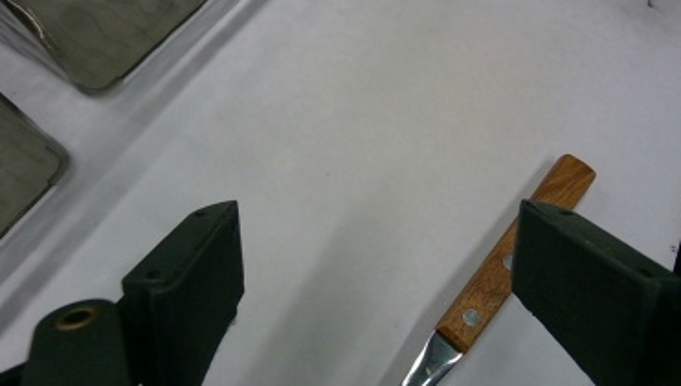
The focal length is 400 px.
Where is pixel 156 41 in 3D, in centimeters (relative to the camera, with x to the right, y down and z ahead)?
(-8.4, -6.9, 18.3)

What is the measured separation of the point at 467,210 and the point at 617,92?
0.11 m

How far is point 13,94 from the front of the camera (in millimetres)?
174

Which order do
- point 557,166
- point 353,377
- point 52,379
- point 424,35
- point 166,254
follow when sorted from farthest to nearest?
point 424,35 > point 557,166 > point 353,377 > point 166,254 > point 52,379

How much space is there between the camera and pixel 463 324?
0.448 feet

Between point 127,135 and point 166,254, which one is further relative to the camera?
point 127,135

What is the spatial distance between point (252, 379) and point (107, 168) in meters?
0.10

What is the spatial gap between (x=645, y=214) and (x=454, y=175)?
0.09 meters

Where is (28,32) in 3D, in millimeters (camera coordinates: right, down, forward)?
(-113, -58, 146)

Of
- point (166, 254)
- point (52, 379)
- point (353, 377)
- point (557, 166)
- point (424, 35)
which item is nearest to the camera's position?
point (52, 379)

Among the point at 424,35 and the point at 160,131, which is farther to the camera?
the point at 424,35

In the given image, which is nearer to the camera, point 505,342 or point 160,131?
point 505,342

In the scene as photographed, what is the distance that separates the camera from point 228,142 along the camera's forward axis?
0.565 feet

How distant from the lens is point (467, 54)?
0.656 ft

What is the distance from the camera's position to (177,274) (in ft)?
0.22

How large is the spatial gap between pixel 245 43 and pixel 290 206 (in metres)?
0.09

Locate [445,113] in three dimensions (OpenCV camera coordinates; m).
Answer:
(0.049, -0.037, 0.185)

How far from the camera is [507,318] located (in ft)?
0.49

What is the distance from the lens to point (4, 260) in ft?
0.48

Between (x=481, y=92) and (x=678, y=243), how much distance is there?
0.11 metres

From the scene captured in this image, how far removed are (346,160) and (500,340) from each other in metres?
0.09

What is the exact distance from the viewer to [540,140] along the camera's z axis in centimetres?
18.3

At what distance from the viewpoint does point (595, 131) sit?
0.19 meters
